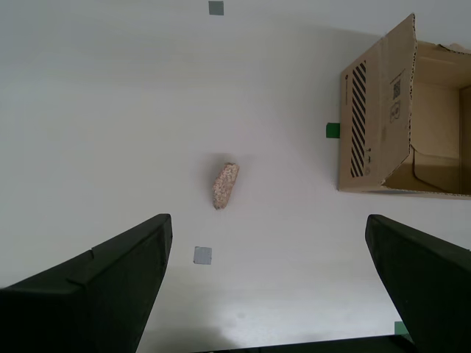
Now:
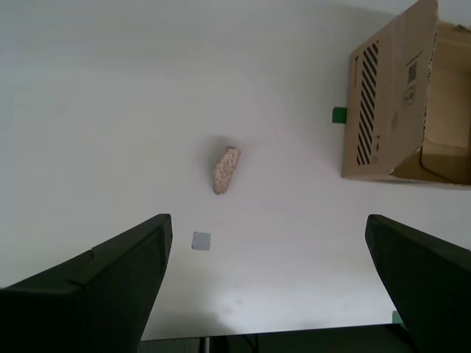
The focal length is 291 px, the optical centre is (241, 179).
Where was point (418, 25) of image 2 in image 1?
[399, 46]
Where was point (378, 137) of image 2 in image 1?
[369, 150]
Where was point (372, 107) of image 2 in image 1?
[363, 122]
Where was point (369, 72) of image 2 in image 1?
[358, 89]
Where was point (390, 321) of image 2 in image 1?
[393, 331]
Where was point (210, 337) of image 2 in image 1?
[214, 351]
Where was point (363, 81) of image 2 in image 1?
[353, 98]
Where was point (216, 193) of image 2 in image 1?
[216, 208]
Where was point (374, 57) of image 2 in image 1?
[362, 76]
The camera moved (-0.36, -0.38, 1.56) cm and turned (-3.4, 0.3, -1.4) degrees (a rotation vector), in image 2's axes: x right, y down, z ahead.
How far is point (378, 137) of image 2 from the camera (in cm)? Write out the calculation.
In image 1: (369, 150)
Lens distortion: small
With the camera's turn undone = (369, 150) rotated by (3.4, -0.3, 1.4) degrees = (369, 136)
Parallax in x = 369 - 378 = -9 px, too small to triangulate
Estimated depth ≈ 35.7 cm
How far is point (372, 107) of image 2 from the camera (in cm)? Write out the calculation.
In image 1: (363, 122)
Lens distortion: small
With the camera's turn undone = (363, 122) rotated by (3.4, -0.3, 1.4) degrees = (364, 107)
Parallax in x = 364 - 372 = -8 px, too small to triangulate
Estimated depth ≈ 37.6 cm
